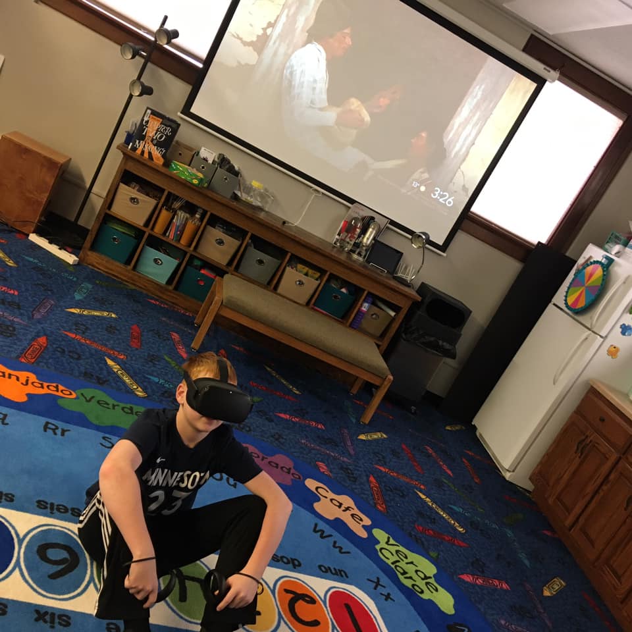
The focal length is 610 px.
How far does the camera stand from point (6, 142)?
12.1 ft

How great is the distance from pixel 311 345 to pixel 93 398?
1.38m

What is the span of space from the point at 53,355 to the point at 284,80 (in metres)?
2.51

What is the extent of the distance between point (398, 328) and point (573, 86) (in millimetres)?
2145

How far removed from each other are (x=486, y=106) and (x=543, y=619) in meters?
3.24

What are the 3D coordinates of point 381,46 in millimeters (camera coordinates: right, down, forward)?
(446, -1836, 4121)

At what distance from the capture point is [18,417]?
84.4 inches

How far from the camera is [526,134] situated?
4.43m

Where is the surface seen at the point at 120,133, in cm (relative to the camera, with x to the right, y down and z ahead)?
(-136, -127, 421)

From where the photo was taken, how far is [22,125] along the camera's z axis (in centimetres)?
413

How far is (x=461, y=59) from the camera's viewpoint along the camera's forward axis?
164 inches

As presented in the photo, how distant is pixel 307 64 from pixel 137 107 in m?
1.20

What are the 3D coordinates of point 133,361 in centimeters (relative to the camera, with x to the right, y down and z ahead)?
(-90, 23, 298)

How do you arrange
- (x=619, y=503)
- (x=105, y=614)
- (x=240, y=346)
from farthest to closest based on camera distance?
(x=240, y=346)
(x=619, y=503)
(x=105, y=614)

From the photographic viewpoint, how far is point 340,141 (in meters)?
4.28

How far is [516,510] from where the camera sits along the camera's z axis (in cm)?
355

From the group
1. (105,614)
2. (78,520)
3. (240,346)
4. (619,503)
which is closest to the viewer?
(105,614)

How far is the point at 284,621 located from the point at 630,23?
3596mm

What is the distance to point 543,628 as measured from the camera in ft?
8.53

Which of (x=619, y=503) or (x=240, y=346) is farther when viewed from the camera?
(x=240, y=346)

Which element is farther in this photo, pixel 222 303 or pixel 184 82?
pixel 184 82

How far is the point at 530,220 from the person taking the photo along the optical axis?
460 cm
